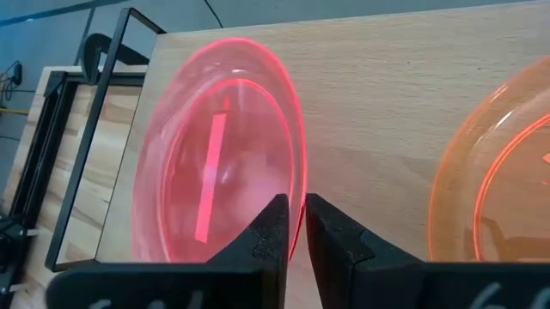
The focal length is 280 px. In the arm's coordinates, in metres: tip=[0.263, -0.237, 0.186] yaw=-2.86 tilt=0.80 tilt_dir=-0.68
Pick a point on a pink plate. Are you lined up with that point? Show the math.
Pink plate: pixel (222, 157)
Going straight down, the gripper lands at: (332, 211)
Error right in the image ≈ -0.070 m
Error up in the image ≈ 0.036 m
Image right, in the arm's axes = (cos(yaw), sin(yaw)) = (cos(-2.86), sin(-2.86)) = (-0.961, -0.278)
Image up, in the arm's axes = (-sin(yaw), cos(yaw)) = (0.278, -0.961)
Move = error right × image right + error up × image up = -0.070 × (-0.961, -0.278) + 0.036 × (0.278, -0.961) = (0.077, -0.015) m
Goal = tip + move = (0.263, -0.237) + (0.077, -0.015) = (0.340, -0.252) m
Length of the move = √(0.077² + (-0.015)²) = 0.078 m
Lined up (within 0.02 m)? 0.078 ≥ 0.02, so no
